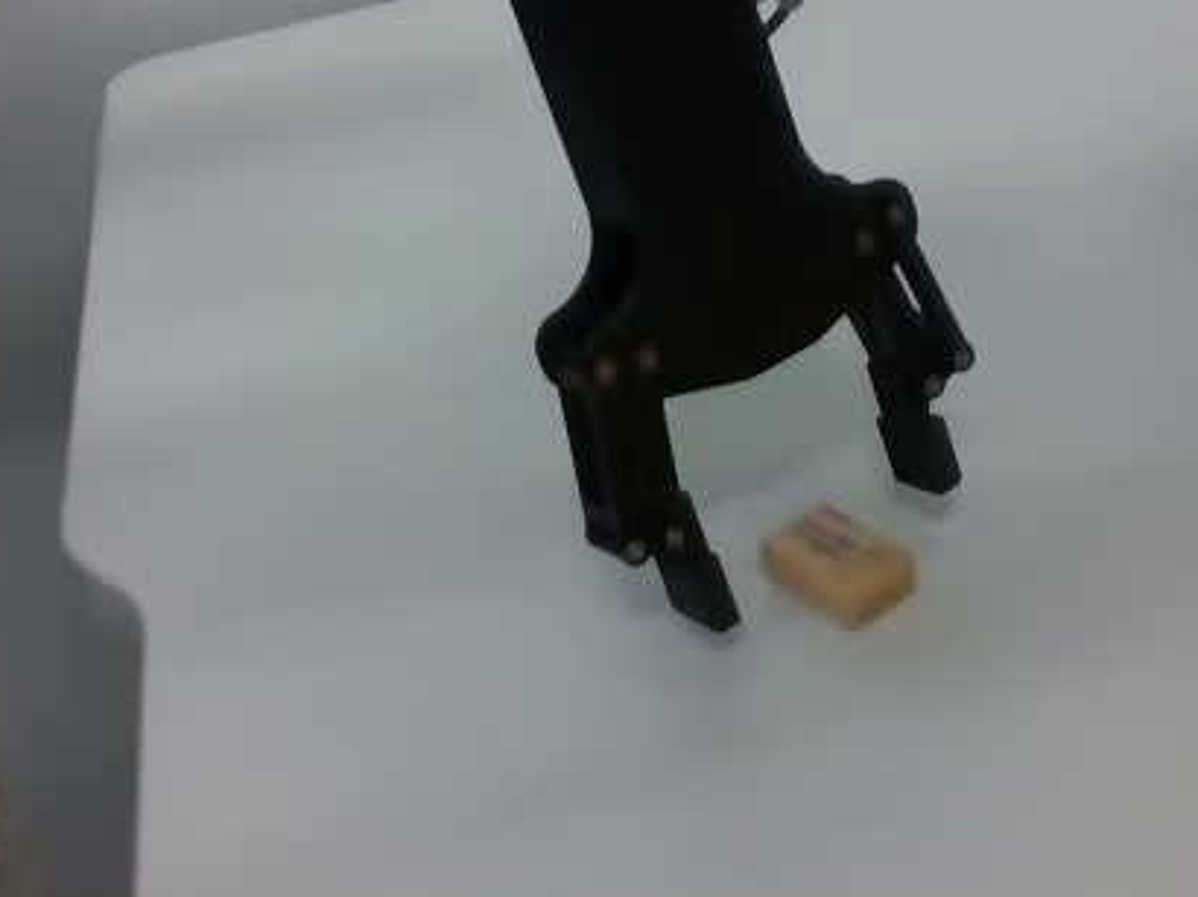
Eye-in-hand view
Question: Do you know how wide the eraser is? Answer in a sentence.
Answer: The physical width of the eraser comes out to 0.024 m.

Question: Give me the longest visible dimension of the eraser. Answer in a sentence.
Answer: The estimated length of the eraser is 0.035 m.

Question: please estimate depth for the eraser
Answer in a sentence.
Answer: The camera depth at the eraser is 0.421 m.

